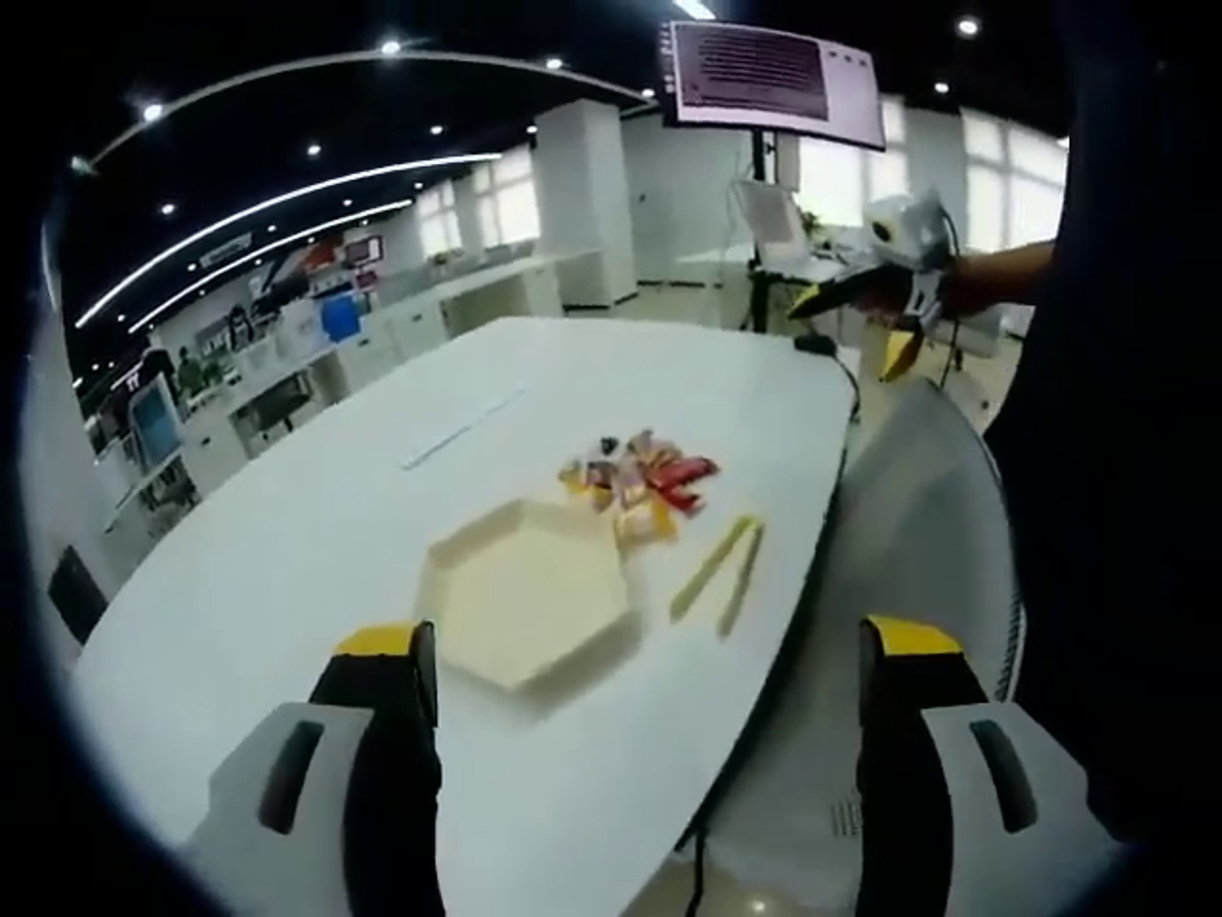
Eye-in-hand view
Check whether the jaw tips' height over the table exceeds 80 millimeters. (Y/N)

Y.

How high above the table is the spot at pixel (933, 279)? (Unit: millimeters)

247 millimeters.

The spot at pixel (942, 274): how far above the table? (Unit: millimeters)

255 millimeters.

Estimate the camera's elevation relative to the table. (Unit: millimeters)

303 millimeters.

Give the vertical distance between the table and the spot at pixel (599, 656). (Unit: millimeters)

0 millimeters.

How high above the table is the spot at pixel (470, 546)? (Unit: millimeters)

16 millimeters.

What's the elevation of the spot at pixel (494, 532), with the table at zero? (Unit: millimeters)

17 millimeters.

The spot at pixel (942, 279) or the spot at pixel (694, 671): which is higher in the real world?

The spot at pixel (942, 279).

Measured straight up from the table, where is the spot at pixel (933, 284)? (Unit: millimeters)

243 millimeters.

